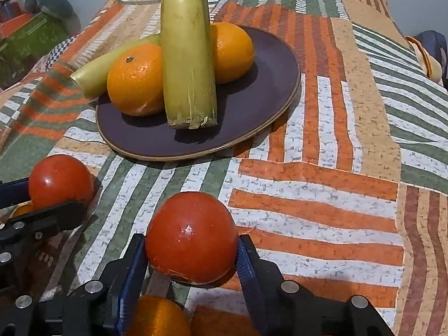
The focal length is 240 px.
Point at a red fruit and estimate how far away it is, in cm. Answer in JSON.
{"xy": [191, 244], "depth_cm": 9.5}
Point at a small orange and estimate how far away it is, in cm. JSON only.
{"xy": [134, 78], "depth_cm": 17.1}
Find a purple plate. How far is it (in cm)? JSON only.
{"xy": [253, 101], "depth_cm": 17.8}
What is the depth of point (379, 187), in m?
0.121
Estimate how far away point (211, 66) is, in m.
0.152
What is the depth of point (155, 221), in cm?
10.8
